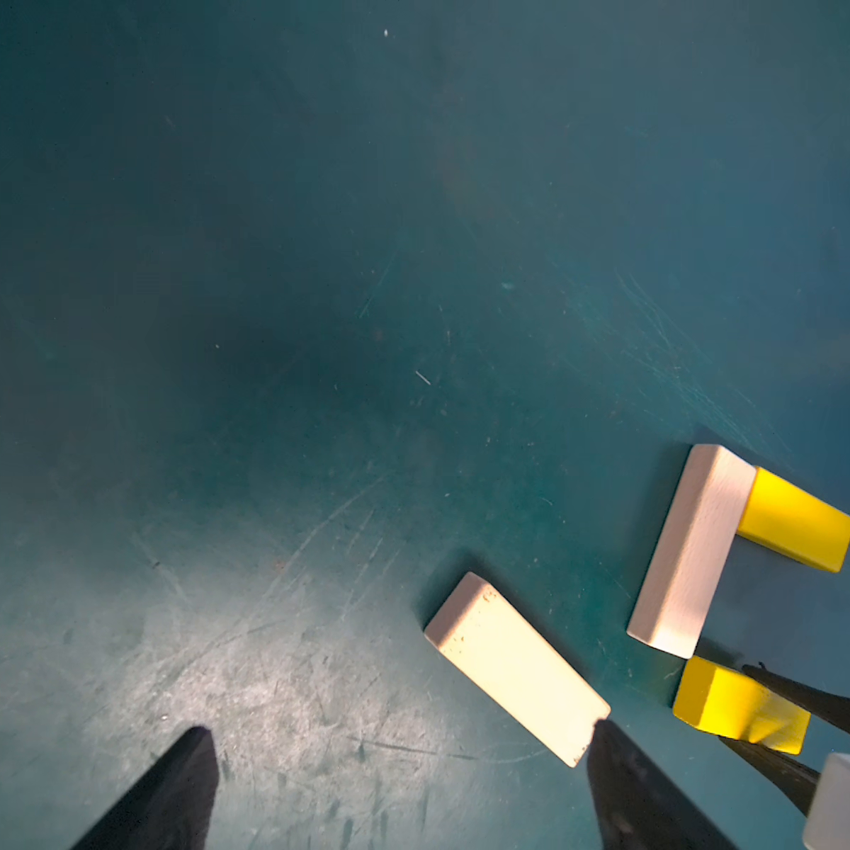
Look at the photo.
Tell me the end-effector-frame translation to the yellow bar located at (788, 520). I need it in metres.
Right: 0.18 metres, down: 0.05 metres, forward: 0.12 metres.
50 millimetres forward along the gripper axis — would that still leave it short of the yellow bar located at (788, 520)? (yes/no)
Yes.
